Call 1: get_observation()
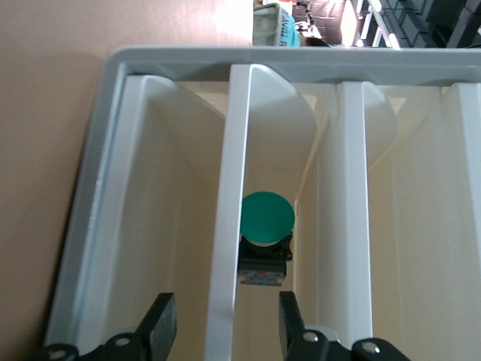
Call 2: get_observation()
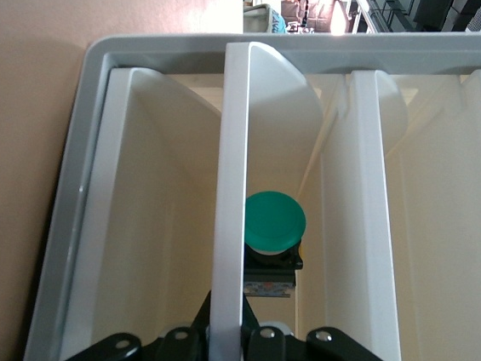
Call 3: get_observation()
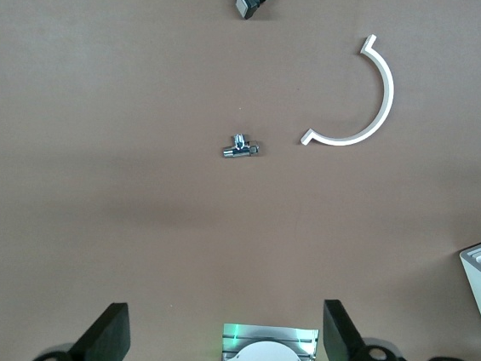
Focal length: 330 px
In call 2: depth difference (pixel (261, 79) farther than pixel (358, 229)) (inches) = 1.1
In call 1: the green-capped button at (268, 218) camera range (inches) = 8.0
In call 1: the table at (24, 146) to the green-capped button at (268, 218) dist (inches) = 5.2
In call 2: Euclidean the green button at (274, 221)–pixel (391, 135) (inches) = 4.6
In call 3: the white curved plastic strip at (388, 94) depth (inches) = 20.1
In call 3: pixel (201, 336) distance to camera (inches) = 26.5
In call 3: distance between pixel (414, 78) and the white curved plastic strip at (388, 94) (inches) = 2.1
